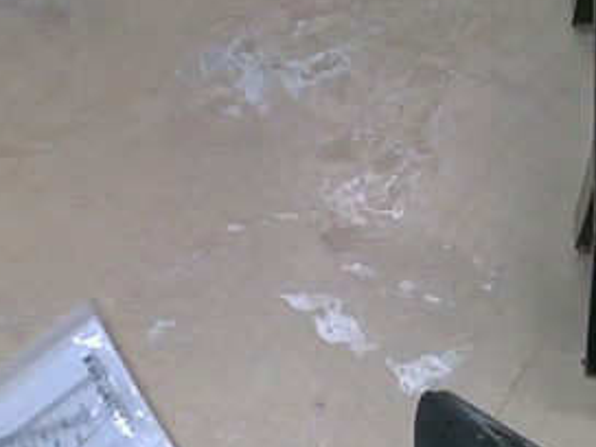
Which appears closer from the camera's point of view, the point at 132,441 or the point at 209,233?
the point at 132,441

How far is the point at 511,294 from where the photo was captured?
0.32 meters

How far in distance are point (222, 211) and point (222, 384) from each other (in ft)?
0.24

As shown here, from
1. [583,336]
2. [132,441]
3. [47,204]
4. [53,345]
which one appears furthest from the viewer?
[47,204]

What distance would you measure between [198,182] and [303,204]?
4.8 centimetres

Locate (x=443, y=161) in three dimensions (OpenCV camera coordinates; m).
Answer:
(0.056, -0.024, 0.343)

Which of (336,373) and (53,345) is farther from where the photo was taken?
(53,345)

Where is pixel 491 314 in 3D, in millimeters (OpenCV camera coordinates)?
(71, 34, 320)

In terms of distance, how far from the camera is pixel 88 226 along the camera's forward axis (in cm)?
36.9

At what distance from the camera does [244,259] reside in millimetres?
349

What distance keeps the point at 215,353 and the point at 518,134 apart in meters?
0.15

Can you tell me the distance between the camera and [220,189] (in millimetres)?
361

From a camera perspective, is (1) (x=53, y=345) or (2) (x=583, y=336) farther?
(1) (x=53, y=345)

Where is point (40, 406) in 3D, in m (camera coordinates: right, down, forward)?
(-0.107, 0.076, 0.343)

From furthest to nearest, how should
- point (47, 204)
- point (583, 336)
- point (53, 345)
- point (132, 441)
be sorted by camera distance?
1. point (47, 204)
2. point (53, 345)
3. point (132, 441)
4. point (583, 336)

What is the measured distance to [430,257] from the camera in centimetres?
33.2

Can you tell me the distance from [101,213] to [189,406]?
9.5 cm

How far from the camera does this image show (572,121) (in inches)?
13.25

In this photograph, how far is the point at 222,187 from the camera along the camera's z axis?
1.184 ft

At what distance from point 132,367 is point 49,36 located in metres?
0.17

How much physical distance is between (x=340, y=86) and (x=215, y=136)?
2.24 inches

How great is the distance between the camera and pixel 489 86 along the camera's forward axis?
34.8 cm

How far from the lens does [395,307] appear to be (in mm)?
329
